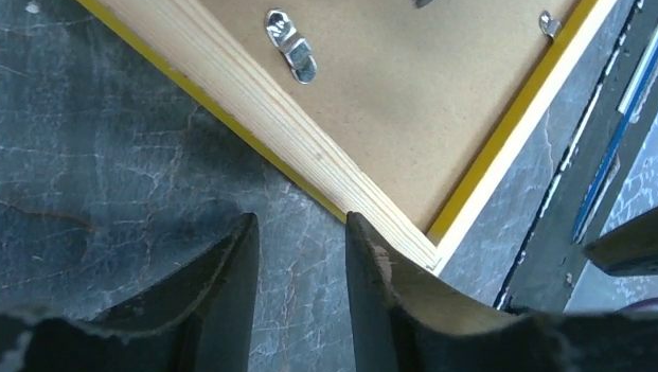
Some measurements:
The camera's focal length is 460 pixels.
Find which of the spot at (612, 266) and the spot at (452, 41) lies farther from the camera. The spot at (452, 41).
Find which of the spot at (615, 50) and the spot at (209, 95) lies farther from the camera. The spot at (615, 50).
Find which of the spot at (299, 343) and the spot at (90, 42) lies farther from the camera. The spot at (299, 343).
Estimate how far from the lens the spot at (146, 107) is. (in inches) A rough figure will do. 5 inches.
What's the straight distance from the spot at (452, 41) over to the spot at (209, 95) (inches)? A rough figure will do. 4 inches.
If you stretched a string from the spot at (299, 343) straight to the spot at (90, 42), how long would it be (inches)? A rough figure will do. 6 inches.
